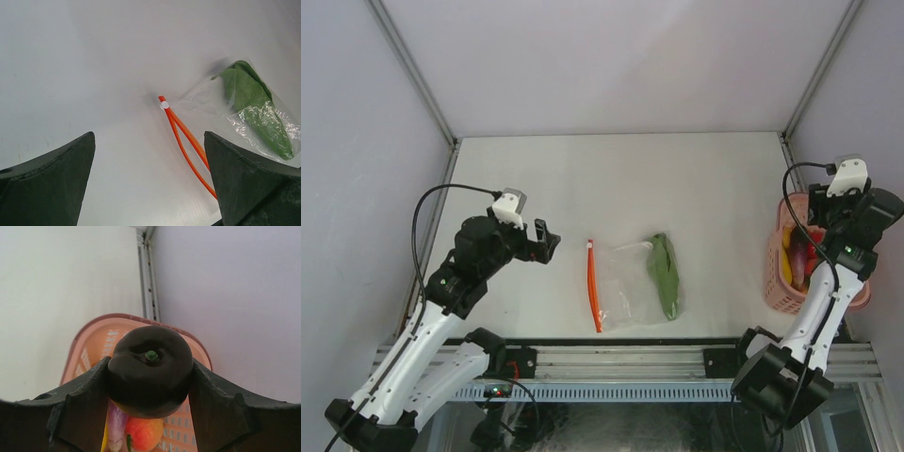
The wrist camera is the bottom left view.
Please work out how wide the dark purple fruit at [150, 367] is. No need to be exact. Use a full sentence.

A gripper closing on the dark purple fruit at [150, 367] needs an opening of about 5 cm.

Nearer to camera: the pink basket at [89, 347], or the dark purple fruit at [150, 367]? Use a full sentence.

Of the pink basket at [89, 347] and the dark purple fruit at [150, 367], the camera is closer to the dark purple fruit.

